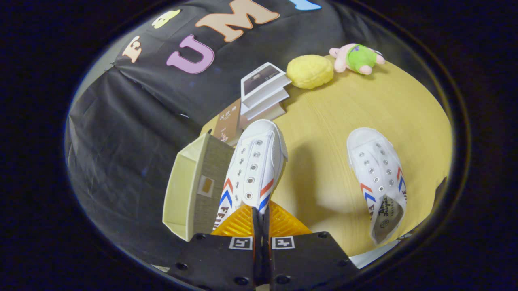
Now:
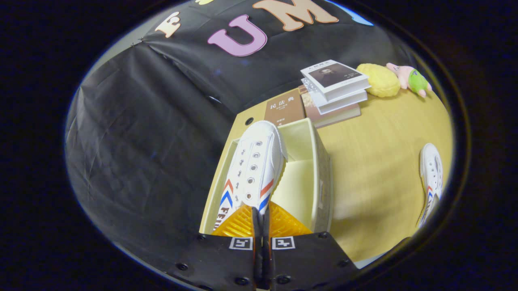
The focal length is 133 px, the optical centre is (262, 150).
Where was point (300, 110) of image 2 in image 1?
[236, 118]
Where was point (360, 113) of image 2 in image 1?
[285, 111]
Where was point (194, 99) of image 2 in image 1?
[164, 118]
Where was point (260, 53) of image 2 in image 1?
[212, 67]
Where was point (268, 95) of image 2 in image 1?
[226, 105]
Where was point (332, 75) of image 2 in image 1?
[257, 80]
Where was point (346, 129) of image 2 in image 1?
hidden
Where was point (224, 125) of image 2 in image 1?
[192, 138]
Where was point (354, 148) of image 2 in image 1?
hidden
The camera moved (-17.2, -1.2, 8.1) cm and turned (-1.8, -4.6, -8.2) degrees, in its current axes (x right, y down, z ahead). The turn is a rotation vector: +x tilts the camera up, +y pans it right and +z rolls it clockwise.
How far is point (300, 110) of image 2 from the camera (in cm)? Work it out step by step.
Same point in image 1: (236, 118)
Lens distortion: too large to triangulate
Depth by eye ≈ 42.8 cm
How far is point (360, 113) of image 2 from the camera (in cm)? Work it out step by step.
Same point in image 1: (285, 111)
Lens distortion: too large to triangulate
Depth by eye ≈ 30.7 cm
